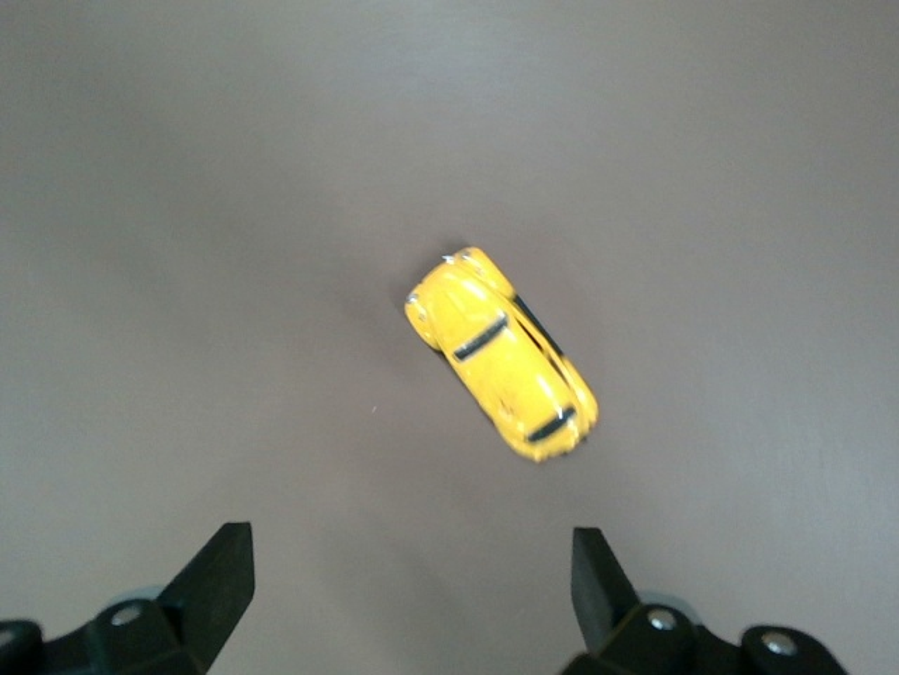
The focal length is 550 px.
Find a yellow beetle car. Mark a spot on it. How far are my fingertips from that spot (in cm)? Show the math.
Where the fingertips would meet: pixel (417, 537), depth ≈ 16.4 cm
Yellow beetle car: pixel (469, 315), depth ≈ 24.1 cm
Forward = object depth - fingertip depth = 24.1 - 16.4 = 7.7 cm
Right of the fingertips ≈ 1.8 cm
Down from the fingertips ≈ -7.0 cm
Total distance = sqrt(forward^2 + right^2 + down^2) = sqrt(7.7^2 + 1.8^2 + (-7.0)^2) = 10.6 cm
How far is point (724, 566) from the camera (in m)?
0.272
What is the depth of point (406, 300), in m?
0.268
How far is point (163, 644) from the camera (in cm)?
9.9
